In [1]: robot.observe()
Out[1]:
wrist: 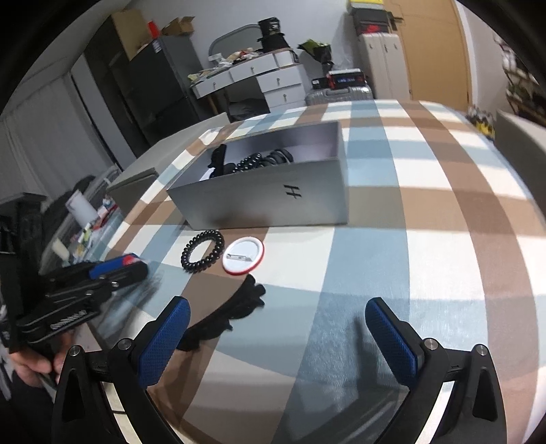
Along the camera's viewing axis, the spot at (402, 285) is thirteen centimetres out.
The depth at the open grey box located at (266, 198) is eighteen centimetres.
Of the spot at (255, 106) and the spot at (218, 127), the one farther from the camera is the spot at (255, 106).
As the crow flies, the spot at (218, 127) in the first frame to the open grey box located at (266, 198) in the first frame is fifty-six centimetres.
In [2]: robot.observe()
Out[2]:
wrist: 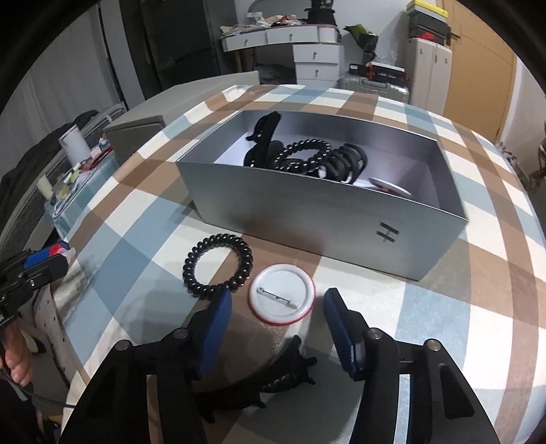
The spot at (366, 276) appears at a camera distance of thirteen centimetres.
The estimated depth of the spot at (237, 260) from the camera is fifteen centimetres.
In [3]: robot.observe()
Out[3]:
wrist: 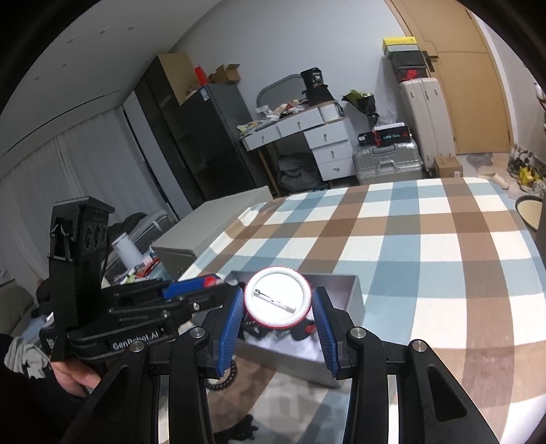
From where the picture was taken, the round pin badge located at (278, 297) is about twelve centimetres away.
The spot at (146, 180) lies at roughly two hundred eighty-one centimetres from the camera.
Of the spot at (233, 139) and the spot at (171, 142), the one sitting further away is the spot at (171, 142).
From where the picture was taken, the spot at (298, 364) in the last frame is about fifteen centimetres away.
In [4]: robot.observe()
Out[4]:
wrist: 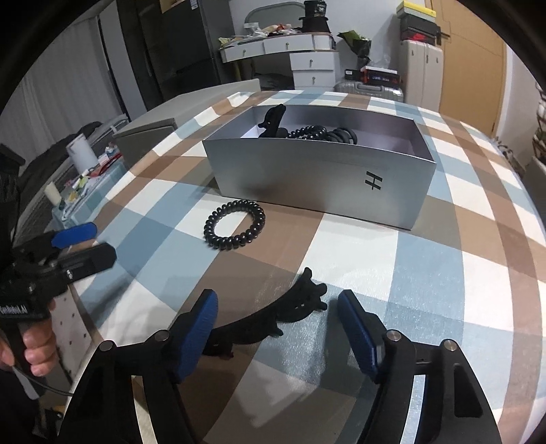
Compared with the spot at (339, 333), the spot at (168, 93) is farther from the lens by one hundred sixty-four centimetres.
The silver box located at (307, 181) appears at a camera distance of fifteen centimetres.
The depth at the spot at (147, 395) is four centimetres.
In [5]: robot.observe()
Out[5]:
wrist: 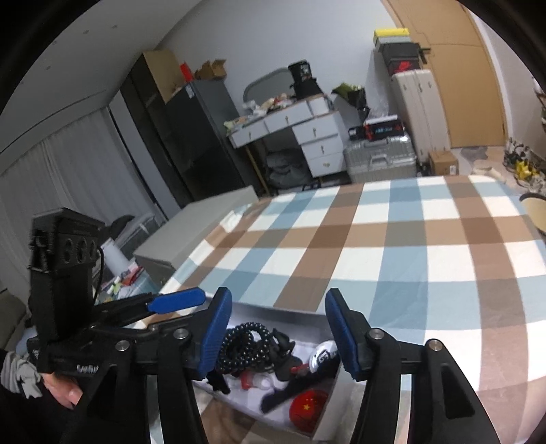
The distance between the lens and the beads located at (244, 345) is seventeen centimetres.
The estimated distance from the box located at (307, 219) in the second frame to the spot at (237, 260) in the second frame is six centimetres.
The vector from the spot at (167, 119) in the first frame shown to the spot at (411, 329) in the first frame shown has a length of two hundred forty-one centimetres.
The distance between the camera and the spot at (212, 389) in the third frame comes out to twenty centimetres.
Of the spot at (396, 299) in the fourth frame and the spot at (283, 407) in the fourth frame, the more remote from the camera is the spot at (396, 299) in the fourth frame.
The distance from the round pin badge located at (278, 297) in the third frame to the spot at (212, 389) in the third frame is eighteen centimetres.
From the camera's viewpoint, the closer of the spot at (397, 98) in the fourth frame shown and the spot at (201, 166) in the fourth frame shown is the spot at (201, 166) in the fourth frame shown.
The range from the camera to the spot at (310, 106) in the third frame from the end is one hundred forty-nine centimetres.
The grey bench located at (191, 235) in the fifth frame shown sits fifty-one centimetres from the camera.
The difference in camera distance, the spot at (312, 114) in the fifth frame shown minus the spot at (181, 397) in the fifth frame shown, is one hundred thirty-two centimetres.
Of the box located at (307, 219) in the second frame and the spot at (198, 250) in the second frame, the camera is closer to the box located at (307, 219) in the second frame.
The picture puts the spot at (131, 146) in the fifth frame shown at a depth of two hundred thirty-three centimetres.
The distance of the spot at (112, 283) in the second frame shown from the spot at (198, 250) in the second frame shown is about ten centimetres.
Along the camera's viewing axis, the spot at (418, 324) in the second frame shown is eleven centimetres out.
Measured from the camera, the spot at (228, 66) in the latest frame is one hundred sixty-seven centimetres away.
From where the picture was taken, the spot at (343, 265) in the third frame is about thirty-one centimetres away.
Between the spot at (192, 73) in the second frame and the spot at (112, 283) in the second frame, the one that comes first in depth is the spot at (112, 283) in the second frame.
